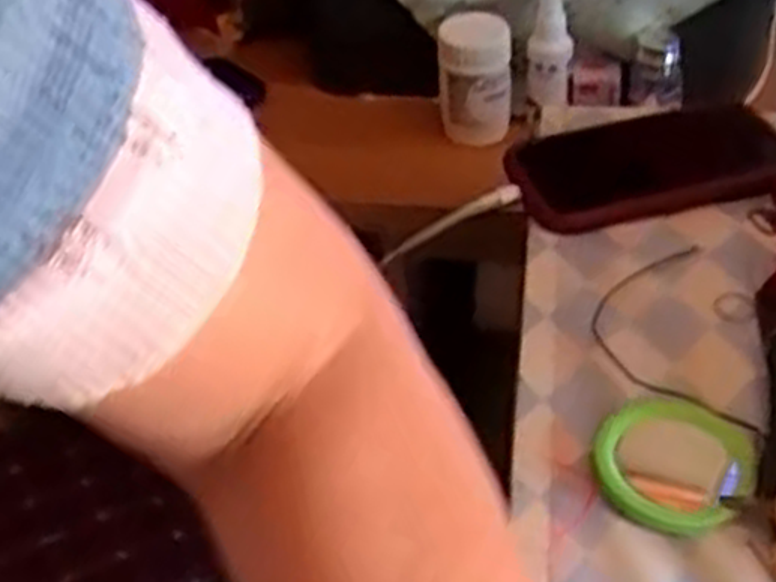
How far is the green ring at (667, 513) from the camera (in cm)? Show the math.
Edges: (590, 464), (756, 464)
Real size ≈ 7.0 cm
Size in the image = 756 - 590 = 166 px
Focal length ≈ 1200 px
Depth = focal length × real size / size in the image = 1200 × 7.0 / 166 = 50.6 cm
